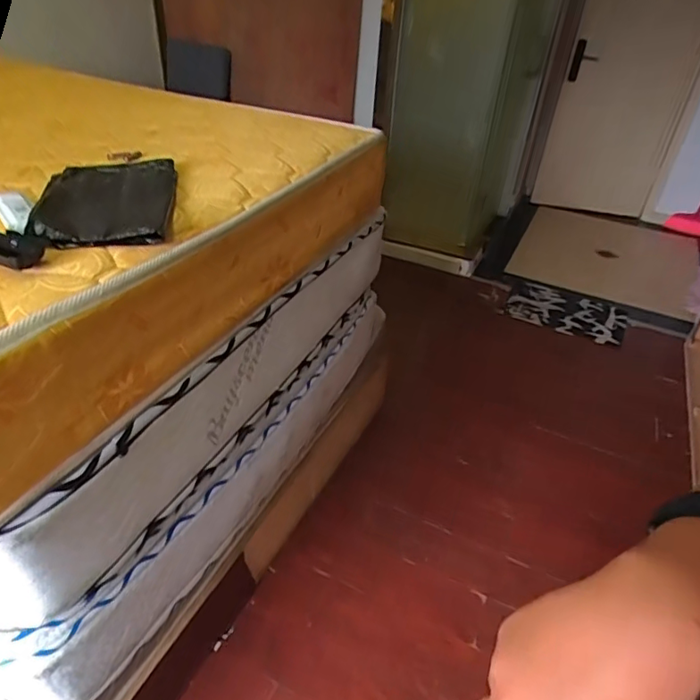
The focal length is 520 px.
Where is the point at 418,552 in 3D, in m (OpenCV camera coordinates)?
(0.199, 0.588, 1.522)

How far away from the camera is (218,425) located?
891 millimetres

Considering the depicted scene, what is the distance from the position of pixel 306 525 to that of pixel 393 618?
40.5 centimetres

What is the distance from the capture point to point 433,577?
1.466 metres

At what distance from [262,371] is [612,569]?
2.674 ft

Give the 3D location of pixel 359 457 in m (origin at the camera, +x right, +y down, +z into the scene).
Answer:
(0.032, 0.371, 1.806)

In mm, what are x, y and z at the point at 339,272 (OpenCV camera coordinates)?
(-25, -186, 1259)

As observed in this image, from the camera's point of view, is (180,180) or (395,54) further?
(395,54)

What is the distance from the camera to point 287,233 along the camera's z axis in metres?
0.972

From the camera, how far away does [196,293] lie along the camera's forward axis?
0.772 metres

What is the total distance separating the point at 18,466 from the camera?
0.573 m

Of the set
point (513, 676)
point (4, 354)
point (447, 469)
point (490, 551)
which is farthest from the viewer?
point (447, 469)

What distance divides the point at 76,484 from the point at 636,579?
607mm

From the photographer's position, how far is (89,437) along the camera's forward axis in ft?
2.143

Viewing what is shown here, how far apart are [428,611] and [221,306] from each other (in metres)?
1.029

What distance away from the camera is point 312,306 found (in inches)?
47.71

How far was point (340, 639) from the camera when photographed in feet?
4.327

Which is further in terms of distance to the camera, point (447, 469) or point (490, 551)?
point (447, 469)

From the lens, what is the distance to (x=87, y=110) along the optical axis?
3.972 ft

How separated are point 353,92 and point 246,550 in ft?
6.613

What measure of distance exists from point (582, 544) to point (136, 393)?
1.419 m

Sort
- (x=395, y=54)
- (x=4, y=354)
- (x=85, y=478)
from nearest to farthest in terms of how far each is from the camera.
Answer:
(x=4, y=354), (x=85, y=478), (x=395, y=54)

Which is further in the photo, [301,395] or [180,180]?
[301,395]
